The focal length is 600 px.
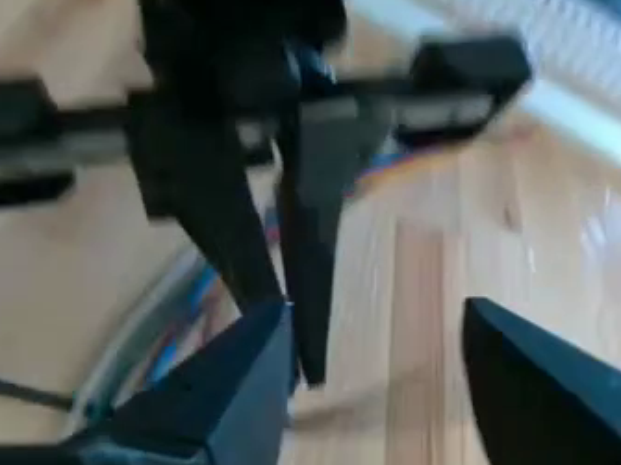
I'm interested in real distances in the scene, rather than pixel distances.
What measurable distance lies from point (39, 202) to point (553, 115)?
38.1cm

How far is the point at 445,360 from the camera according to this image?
292 millimetres

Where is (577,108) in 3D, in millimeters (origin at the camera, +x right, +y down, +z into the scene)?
(212, -99, 472)

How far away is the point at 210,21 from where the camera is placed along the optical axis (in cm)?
16.6

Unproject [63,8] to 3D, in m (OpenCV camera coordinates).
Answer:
(-0.135, -0.123, 0.332)

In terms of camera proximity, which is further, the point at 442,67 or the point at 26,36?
the point at 26,36

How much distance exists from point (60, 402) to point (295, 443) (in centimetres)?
9.0

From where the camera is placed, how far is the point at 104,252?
0.850 feet

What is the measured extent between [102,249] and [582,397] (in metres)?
0.23

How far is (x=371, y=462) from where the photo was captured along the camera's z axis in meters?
0.25

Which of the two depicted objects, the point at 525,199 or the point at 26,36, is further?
the point at 525,199

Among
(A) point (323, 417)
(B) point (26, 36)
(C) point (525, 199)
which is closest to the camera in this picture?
(A) point (323, 417)

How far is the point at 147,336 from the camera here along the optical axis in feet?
0.81

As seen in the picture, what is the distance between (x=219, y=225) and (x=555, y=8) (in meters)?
0.41

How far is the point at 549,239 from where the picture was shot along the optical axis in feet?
1.22

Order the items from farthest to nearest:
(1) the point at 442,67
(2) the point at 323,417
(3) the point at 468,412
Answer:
(3) the point at 468,412 → (2) the point at 323,417 → (1) the point at 442,67

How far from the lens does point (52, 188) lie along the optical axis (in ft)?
0.63

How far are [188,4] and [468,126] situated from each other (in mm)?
101

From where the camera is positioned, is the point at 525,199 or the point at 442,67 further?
the point at 525,199

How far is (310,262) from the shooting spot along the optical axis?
0.547ft

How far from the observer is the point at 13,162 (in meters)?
0.17

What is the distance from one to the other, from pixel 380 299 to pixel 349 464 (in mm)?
83

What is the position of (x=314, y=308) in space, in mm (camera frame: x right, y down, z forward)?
(1, 21, 165)
